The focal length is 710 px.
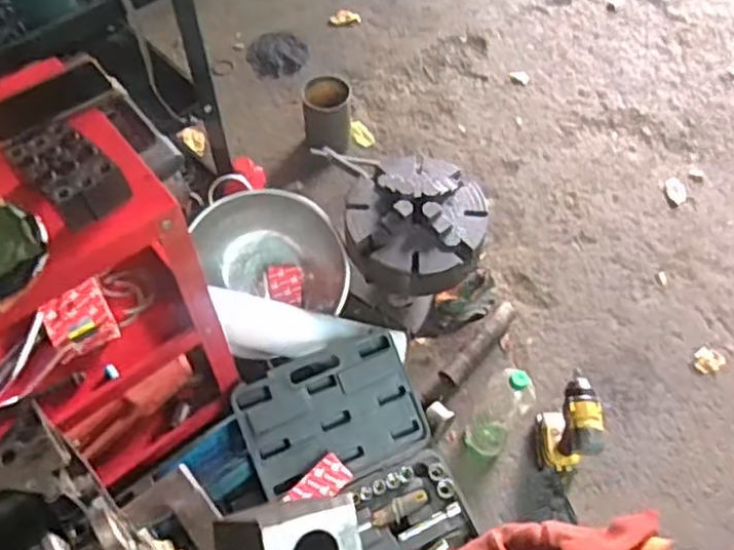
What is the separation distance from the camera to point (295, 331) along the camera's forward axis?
59.13 inches

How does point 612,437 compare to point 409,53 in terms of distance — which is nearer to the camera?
point 612,437

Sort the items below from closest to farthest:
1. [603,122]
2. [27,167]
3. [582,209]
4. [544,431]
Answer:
[27,167] < [544,431] < [582,209] < [603,122]

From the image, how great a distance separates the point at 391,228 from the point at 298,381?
0.36 m

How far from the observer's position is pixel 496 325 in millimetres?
1637

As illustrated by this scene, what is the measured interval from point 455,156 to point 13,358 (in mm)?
1231

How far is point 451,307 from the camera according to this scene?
65.64 inches

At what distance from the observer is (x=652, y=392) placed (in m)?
1.60

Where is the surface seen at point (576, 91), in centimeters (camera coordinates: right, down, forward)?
(64.3, -56.2, 211.6)

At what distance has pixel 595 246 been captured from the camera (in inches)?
70.83

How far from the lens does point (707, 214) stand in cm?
188.2

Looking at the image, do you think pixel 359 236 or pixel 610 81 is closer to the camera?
pixel 359 236

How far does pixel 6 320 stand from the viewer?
84.6 cm

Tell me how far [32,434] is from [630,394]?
4.011 ft

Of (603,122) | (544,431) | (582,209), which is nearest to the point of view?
(544,431)

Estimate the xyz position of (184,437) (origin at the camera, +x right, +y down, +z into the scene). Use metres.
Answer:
(-0.362, 0.322, 1.479)

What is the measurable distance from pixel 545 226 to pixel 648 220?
11.47 inches

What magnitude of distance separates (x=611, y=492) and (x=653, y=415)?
0.20 meters

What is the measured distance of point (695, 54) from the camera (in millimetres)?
2244

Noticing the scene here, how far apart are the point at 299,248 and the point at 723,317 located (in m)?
1.05

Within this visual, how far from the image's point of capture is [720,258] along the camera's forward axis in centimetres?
181.1

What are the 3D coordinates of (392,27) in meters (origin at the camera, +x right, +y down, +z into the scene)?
(0.083, -0.802, 2.255)

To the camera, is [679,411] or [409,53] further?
[409,53]
